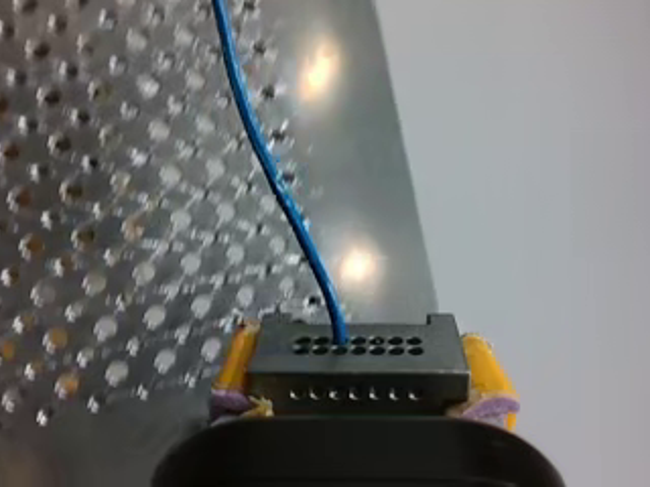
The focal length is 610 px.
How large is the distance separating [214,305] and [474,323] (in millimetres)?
136

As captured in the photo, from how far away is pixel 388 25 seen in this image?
310 millimetres

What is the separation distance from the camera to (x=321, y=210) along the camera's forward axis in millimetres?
288

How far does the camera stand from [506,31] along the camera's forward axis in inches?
13.02

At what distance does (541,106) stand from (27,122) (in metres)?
0.254

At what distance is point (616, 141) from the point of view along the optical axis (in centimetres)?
34.7

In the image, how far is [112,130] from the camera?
268 mm

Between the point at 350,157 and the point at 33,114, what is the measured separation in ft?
0.448

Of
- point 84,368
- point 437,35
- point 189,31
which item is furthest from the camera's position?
point 437,35

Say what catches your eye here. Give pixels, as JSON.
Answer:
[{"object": "connector", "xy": [358, 372]}]

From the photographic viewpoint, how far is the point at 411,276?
0.293 m

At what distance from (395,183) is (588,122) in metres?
0.129

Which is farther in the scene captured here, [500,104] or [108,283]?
[500,104]

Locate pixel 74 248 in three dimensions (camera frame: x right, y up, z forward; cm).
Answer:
(-10.5, -0.2, 26.1)

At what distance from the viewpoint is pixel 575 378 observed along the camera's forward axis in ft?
1.090

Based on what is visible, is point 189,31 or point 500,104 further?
point 500,104

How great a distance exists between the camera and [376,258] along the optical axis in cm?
29.2

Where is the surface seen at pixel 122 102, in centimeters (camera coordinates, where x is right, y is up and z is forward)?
(-8.7, 6.0, 26.9)
